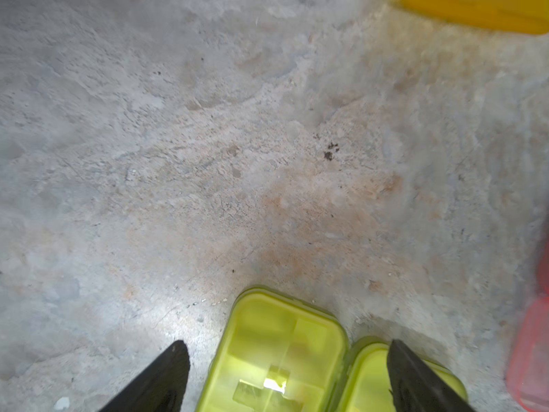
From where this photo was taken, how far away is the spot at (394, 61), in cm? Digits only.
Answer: 15.3
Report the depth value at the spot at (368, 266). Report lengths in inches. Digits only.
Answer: 5.8
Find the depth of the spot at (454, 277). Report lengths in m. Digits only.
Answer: 0.148
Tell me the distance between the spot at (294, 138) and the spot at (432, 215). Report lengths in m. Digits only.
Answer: 0.104
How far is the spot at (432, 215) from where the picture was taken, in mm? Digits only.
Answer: 150
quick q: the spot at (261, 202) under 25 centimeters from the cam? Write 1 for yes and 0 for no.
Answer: 1
